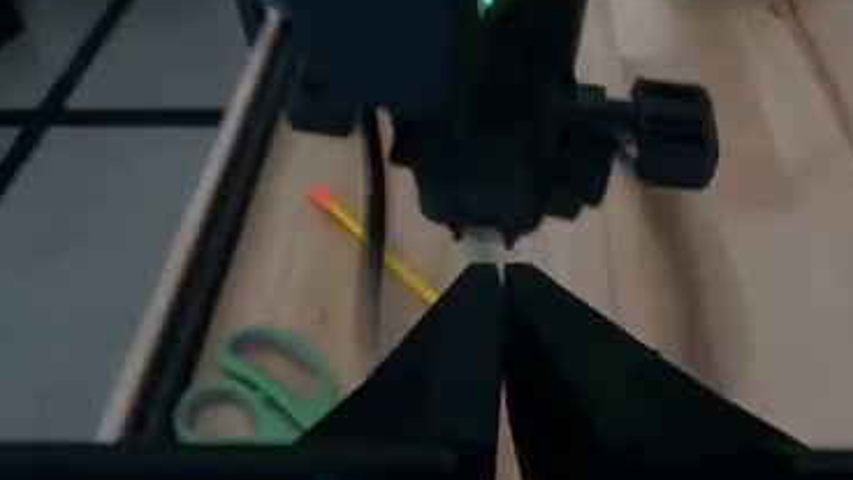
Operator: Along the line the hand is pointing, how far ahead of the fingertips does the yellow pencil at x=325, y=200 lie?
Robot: 34.6 centimetres
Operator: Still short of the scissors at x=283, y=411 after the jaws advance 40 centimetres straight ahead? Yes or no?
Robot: No
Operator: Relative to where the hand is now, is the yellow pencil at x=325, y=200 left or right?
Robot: Left
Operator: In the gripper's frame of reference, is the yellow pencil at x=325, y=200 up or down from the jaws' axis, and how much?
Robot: Down: 12.3 centimetres
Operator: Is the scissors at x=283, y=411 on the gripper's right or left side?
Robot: Left
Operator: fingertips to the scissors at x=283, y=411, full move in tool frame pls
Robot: Left: 9.2 centimetres, then down: 18.4 centimetres, then forward: 21.5 centimetres
